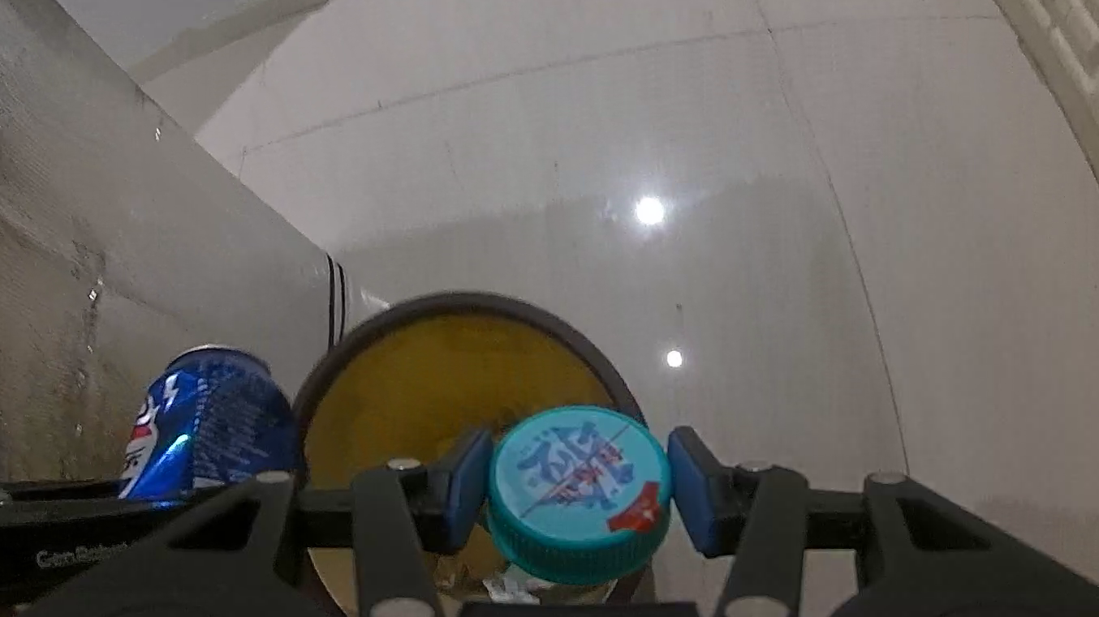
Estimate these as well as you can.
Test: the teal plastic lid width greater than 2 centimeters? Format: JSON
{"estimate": true}
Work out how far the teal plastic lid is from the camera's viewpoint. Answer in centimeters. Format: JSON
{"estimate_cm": 12.1}
